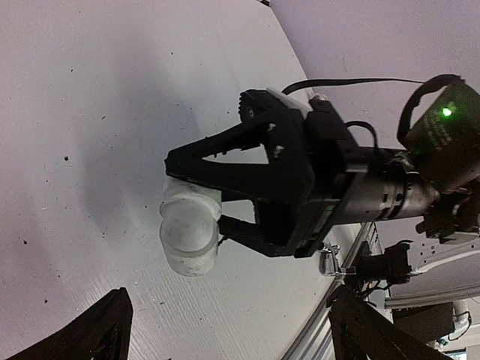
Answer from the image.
required lateral move for the fitting = Left
approach-axis distance from the fingertips to the fitting = 5 cm
